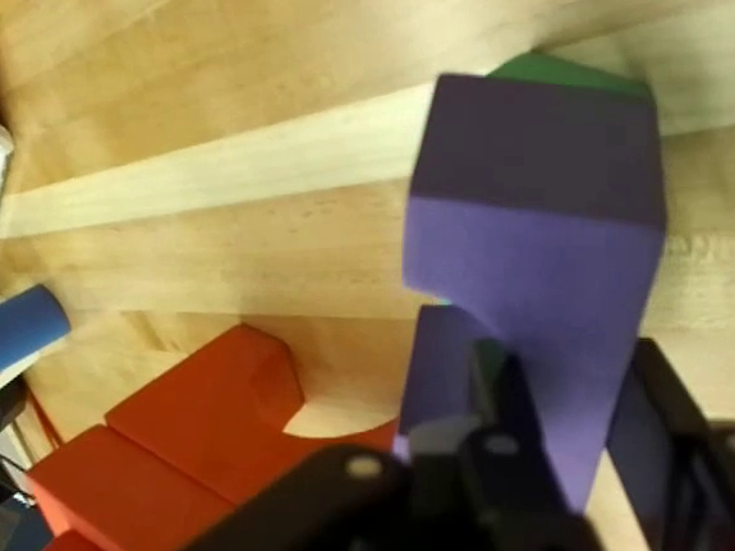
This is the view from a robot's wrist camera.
1. From where the camera is, is the purple block at x=542, y=224 the more distant one compared to the spot at x=706, y=380? Yes or no?
No
2. From the spot at x=42, y=430, how far is the purple block at x=542, y=224 (inches)? Roughly is fine.
Approximately 28 inches
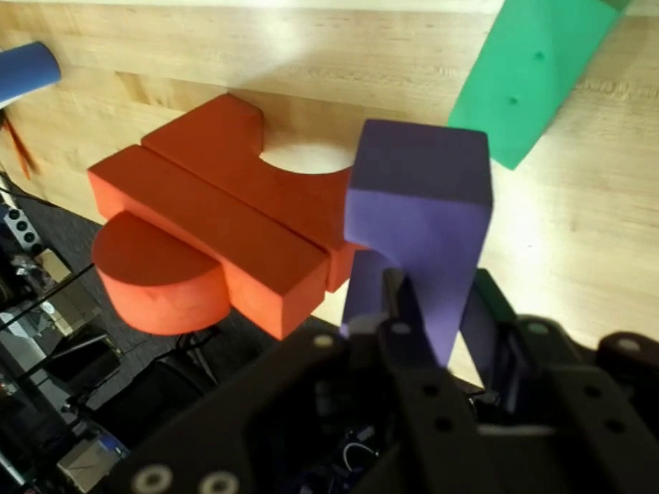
3. From where the camera is, is the green block at x=539, y=66 the more distant one compared to the purple block at x=420, y=203? Yes or no?
Yes
4. From the green block at x=539, y=66, how far is the purple block at x=420, y=203 (inches)? Roughly is fine.
Approximately 4 inches
